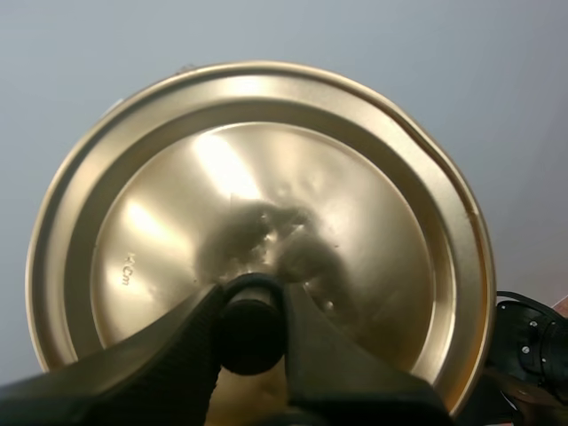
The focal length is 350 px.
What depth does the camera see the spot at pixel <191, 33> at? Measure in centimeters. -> 29.4
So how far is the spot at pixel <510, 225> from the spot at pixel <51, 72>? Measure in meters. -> 0.548
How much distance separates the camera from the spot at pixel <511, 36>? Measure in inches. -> 14.1
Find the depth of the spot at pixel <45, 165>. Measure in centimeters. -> 31.4
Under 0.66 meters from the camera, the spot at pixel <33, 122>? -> yes
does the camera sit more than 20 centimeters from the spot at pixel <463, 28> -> yes
